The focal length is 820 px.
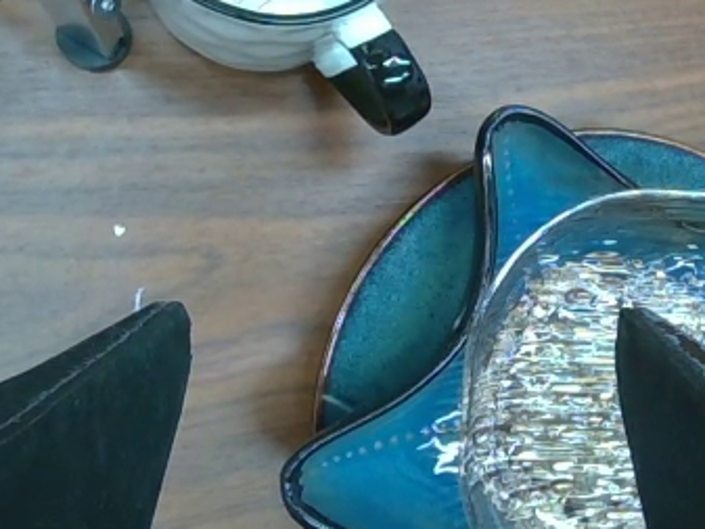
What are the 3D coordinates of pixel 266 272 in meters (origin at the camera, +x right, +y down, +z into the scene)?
(-0.029, 0.002, 0.294)

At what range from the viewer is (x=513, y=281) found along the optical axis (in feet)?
0.84

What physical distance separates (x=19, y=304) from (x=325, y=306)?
0.10 meters

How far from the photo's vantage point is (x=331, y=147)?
29.6cm

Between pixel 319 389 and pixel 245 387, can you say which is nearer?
pixel 319 389

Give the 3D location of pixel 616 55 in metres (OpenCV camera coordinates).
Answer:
(0.106, -0.084, 0.312)

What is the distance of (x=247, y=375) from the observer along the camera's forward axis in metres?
0.29

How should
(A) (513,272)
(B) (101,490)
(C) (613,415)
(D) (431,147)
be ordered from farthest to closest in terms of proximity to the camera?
1. (D) (431,147)
2. (C) (613,415)
3. (A) (513,272)
4. (B) (101,490)

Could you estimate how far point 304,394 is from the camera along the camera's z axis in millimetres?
298

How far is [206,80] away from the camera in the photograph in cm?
28.9

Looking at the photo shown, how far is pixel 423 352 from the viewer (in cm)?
28.7

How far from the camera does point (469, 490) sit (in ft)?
0.86

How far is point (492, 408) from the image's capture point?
10.50 inches

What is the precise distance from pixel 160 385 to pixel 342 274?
0.532 ft

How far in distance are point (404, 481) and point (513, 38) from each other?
6.60 inches

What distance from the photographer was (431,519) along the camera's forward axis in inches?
10.15

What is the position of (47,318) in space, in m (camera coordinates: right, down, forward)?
(-0.100, 0.017, 0.284)

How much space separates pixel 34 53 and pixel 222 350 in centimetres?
11.9

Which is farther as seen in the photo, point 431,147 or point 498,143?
point 431,147

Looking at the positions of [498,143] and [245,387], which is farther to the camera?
[245,387]

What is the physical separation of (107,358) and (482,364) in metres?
0.16

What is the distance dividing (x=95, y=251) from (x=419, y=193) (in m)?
0.11

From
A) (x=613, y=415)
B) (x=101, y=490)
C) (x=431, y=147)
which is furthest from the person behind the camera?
(x=431, y=147)
